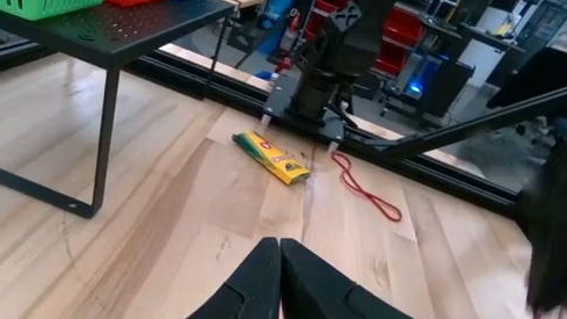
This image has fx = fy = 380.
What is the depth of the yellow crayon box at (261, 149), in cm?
48.2
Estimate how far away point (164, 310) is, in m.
0.255
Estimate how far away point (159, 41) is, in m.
0.290
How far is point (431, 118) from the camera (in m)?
3.660
